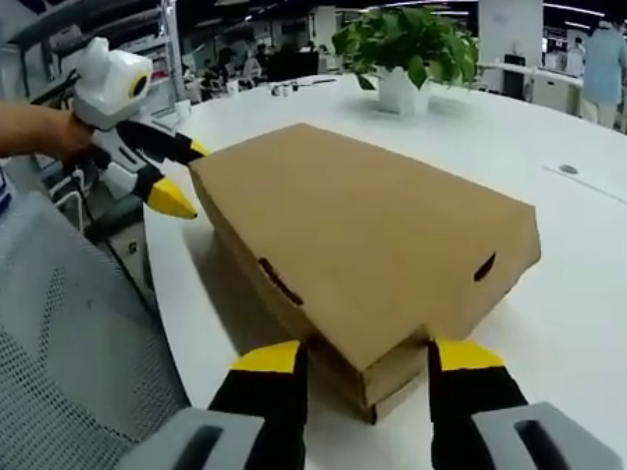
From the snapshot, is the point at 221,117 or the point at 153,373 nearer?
the point at 153,373

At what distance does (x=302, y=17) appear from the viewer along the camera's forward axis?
5.319 meters

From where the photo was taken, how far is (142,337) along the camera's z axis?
229 millimetres

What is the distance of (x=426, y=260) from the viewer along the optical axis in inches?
5.14

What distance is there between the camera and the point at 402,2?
4621 mm

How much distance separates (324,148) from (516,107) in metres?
0.832

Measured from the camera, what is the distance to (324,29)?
17.580 ft

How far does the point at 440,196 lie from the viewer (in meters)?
0.168

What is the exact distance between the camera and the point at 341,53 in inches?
24.58

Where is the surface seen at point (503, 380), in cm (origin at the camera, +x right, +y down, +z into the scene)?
(5.5, 4.6, 6.7)

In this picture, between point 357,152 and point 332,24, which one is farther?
point 332,24

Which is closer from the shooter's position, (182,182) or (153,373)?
(153,373)

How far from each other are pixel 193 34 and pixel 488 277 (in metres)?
7.355

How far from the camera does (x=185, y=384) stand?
191mm

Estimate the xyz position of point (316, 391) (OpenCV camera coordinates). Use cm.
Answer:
(-0.2, 10.5, 17.8)

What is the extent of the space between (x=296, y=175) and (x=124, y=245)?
6.759ft

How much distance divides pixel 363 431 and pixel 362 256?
0.112 m

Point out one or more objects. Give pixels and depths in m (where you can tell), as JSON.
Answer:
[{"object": "plant", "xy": [406, 53], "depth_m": 0.540}, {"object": "grey mesh chair", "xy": [45, 345]}, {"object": "box", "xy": [364, 234], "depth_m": 0.153}]
